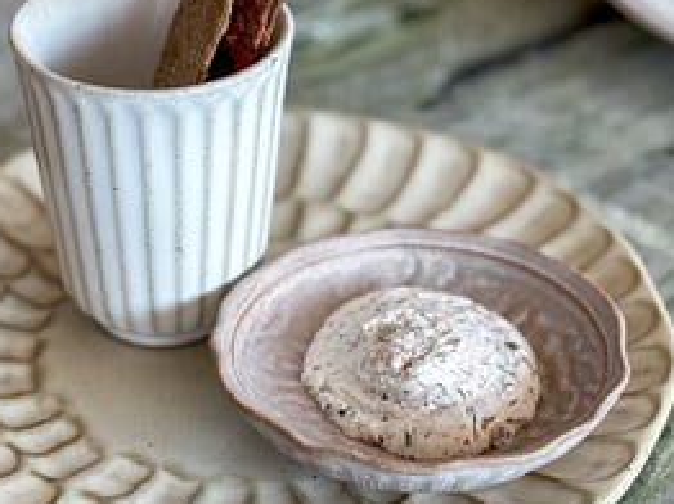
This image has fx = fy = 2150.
If I'm looking through this camera, how far away is the white glazed cup near (145, 153) in metres?
=> The depth is 0.558 metres.
Kindly provide the distance between the small ceramic bowl near (438, 266) and the beige ceramic plate near (165, 430). [metres]
=> Around 0.090 metres, point to point.
how far away is the herb-speckled cheese ball near (423, 374) from the white glazed cup near (145, 153)
[metres]
=> Somewhere around 0.092 metres.
What is the distance between the camera and the herb-speckled cheese ball near (423, 374) in metres?
=> Its depth is about 0.542 metres.
As seen in the photo, which lies farther from the camera: the beige ceramic plate near (165, 430) or the spot at pixel (598, 176)?
=> That would be the spot at pixel (598, 176).
How far off is the spot at pixel (366, 381) from whoever took this picture in metres?
=> Close to 0.547 metres.
how far away is the small ceramic bowl near (438, 266) from the camera in this shot
[metres]
=> Somewhere near 0.600 metres.
i need the depth for the spot at pixel (551, 392)
[metres]
=> Approximately 0.563 metres.
